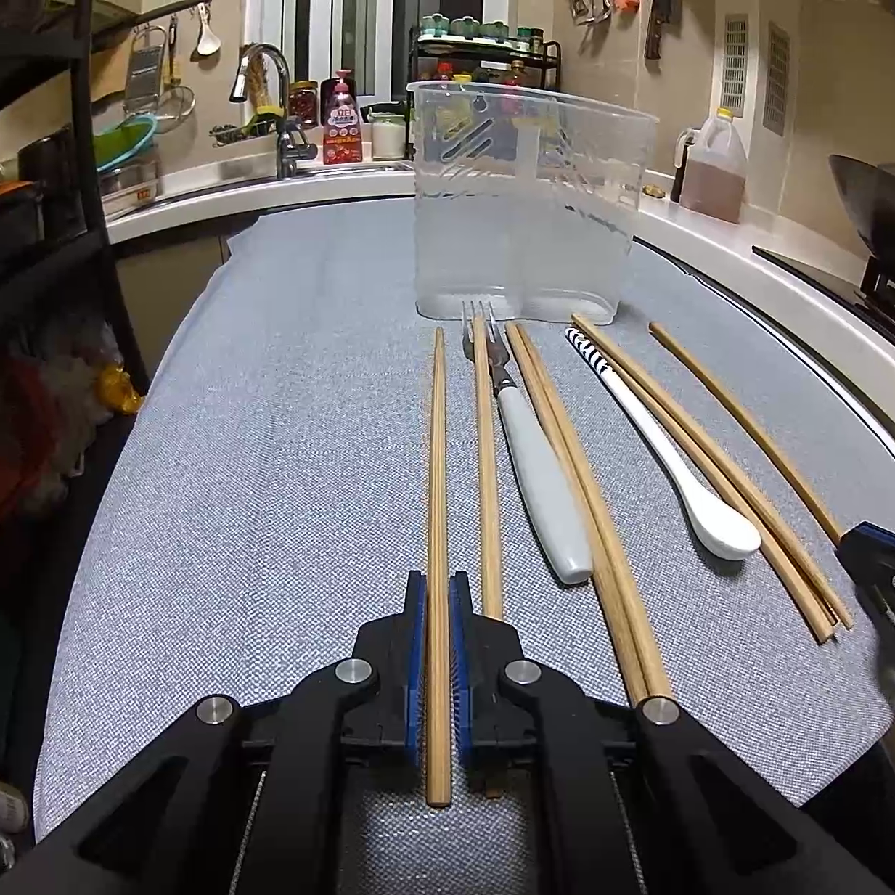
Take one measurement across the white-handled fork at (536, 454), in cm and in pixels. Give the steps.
Actual span ≈ 1.7 cm
Edge pixels: (512, 464), (552, 448)
Span in pixels = √((552 − 512)² + (464 − 448)²) = 43 px
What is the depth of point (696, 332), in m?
0.292
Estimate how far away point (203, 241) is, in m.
0.612
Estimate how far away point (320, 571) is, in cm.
13.5
